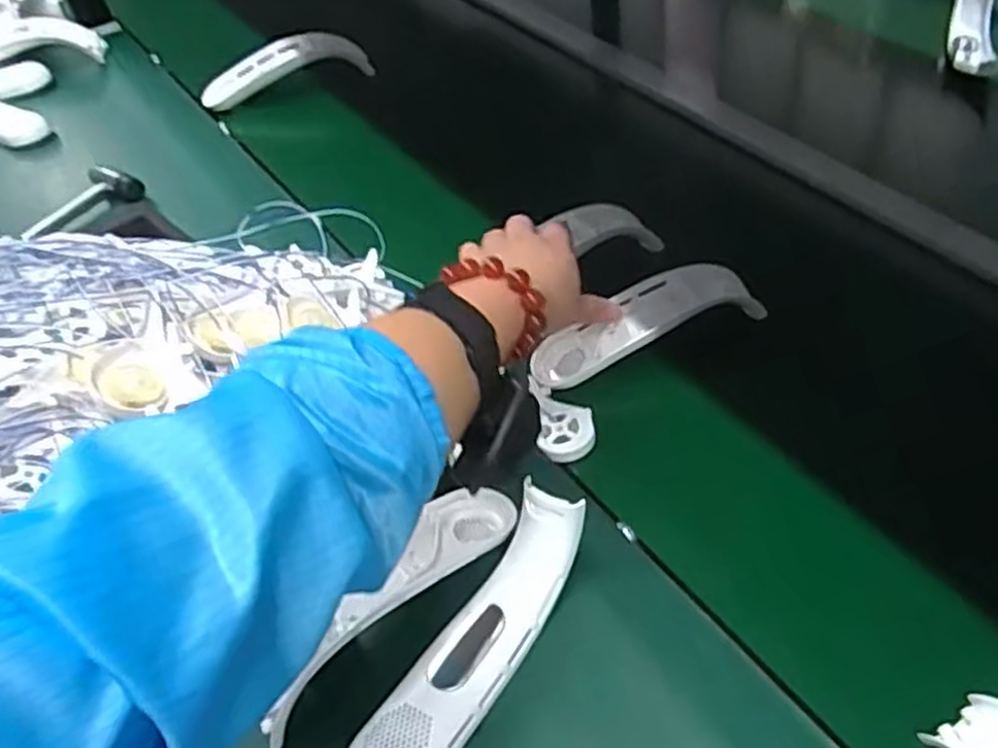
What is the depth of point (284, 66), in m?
0.912
